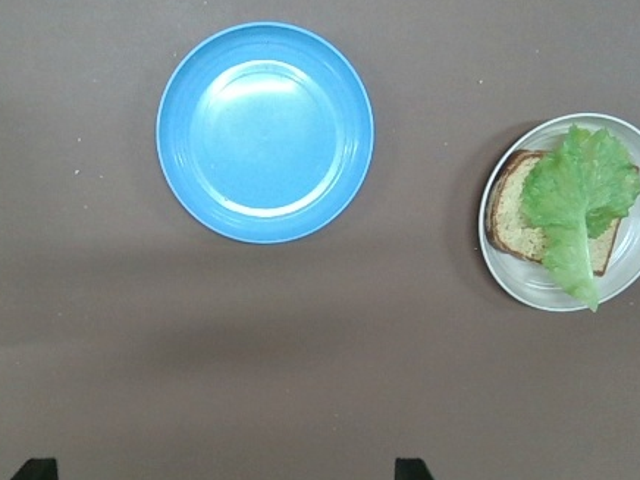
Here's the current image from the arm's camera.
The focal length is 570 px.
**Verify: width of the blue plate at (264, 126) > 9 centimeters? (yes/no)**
yes

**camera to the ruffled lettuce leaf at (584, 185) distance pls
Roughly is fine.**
about 53 centimeters

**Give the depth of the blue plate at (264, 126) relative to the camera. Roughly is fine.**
about 54 centimeters

